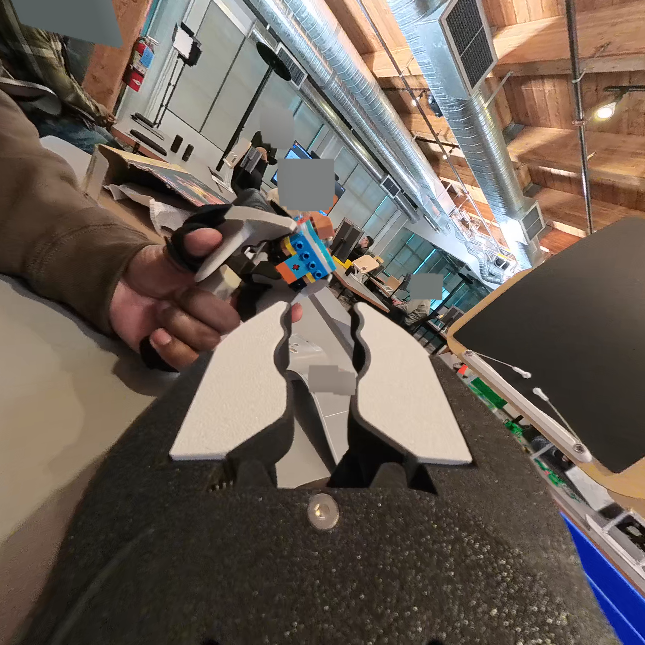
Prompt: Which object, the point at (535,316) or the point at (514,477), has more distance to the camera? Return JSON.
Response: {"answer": "point at (535,316)"}

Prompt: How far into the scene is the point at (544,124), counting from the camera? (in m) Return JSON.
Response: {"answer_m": 3.24}

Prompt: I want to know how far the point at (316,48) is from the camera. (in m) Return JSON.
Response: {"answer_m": 3.96}

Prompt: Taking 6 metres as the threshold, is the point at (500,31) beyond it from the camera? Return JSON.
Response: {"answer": false}

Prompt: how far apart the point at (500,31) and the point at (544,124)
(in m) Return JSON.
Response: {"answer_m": 1.21}

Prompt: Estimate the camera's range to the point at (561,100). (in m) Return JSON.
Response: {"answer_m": 2.83}

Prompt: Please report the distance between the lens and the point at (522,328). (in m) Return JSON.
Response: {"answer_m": 0.48}

